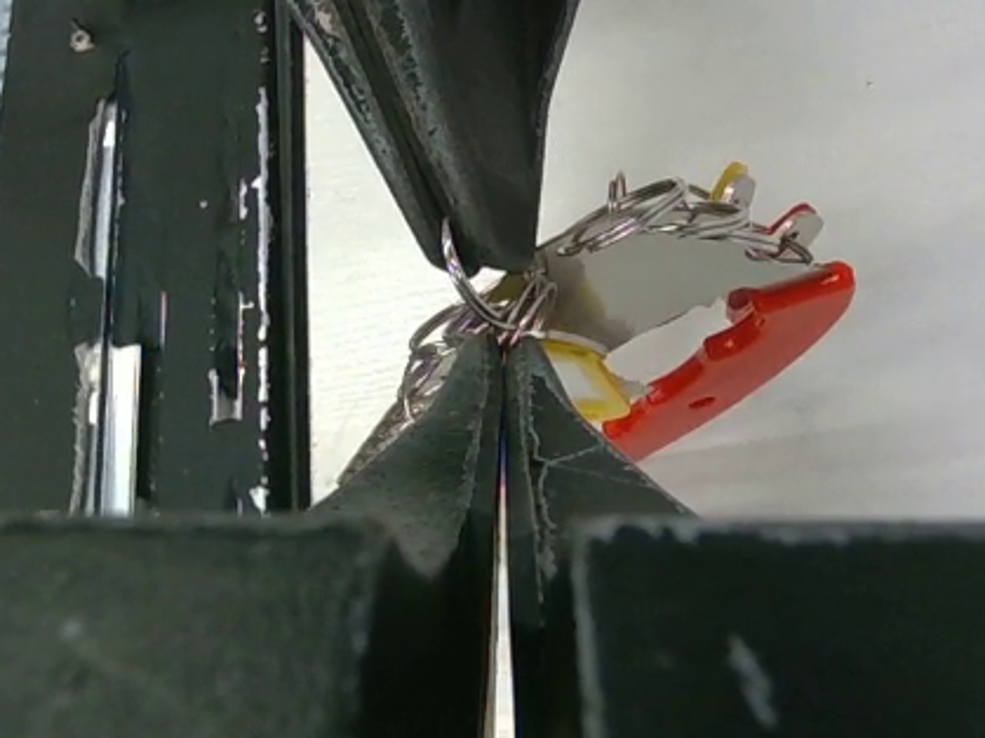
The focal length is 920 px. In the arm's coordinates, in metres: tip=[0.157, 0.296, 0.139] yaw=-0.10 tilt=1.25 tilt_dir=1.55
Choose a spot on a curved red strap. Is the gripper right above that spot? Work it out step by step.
Curved red strap: at (781, 320)
Spot straight below the gripper: (604, 456)
Gap right in the image ≈ 0.046 m
Gap up in the image ≈ 0.012 m
Image right, in the arm's axes = (cos(yaw), sin(yaw)) = (cos(-0.10), sin(-0.10)) = (0.995, -0.100)
Image up, in the arm's axes = (-sin(yaw), cos(yaw)) = (0.100, 0.995)
Move = gap right × image right + gap up × image up = 0.046 × (0.995, -0.100) + 0.012 × (0.100, 0.995) = (0.047, 0.007) m
New position = tip + move = (0.157, 0.296) + (0.047, 0.007) = (0.204, 0.303) m
Distance to move = √(0.047² + 0.007²) = 0.048 m
Lined up (within 0.02 m)? 0.048 ≥ 0.02, so no
